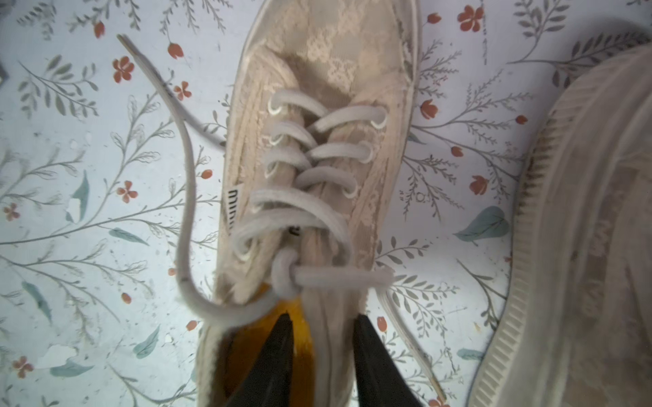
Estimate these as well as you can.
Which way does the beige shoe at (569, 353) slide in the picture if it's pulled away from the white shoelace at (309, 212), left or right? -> right
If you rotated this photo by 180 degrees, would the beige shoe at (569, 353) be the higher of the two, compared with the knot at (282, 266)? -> yes
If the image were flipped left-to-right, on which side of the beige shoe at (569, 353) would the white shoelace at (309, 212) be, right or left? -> right
